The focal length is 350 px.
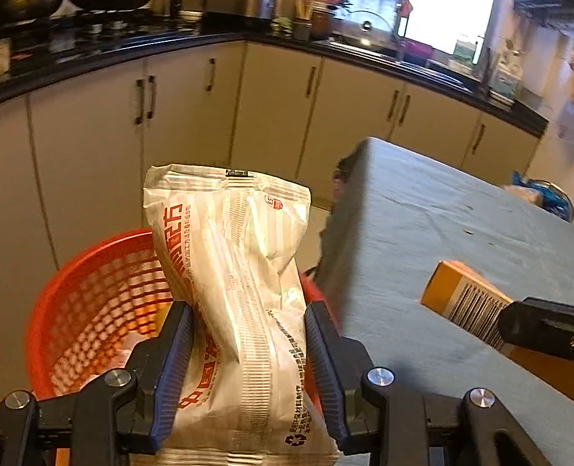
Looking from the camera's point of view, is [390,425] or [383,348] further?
[383,348]

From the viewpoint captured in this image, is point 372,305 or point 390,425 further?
point 372,305

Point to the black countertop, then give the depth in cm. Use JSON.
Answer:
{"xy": [82, 59], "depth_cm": 55.2}

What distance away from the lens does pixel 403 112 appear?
4.584ft

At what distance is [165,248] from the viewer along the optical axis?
12.1 cm

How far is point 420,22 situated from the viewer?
1649 millimetres

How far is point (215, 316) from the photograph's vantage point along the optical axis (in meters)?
0.100

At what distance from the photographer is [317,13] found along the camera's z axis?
1.513 m

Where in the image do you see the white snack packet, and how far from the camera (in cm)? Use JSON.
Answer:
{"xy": [247, 318], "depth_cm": 10.1}

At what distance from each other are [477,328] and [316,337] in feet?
0.302

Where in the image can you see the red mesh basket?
(93, 313)

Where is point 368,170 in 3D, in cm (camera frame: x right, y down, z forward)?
(11.7, -8.8, 48.5)

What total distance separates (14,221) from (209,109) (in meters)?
0.922

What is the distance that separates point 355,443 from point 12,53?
2.822ft

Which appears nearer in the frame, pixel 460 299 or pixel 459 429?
pixel 459 429

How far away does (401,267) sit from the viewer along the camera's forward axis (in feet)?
1.048

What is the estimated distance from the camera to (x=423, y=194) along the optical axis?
469mm

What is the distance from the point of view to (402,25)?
1583 mm

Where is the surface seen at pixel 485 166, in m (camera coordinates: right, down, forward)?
(0.929, -0.294, 1.407)

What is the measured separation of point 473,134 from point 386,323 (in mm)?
1428
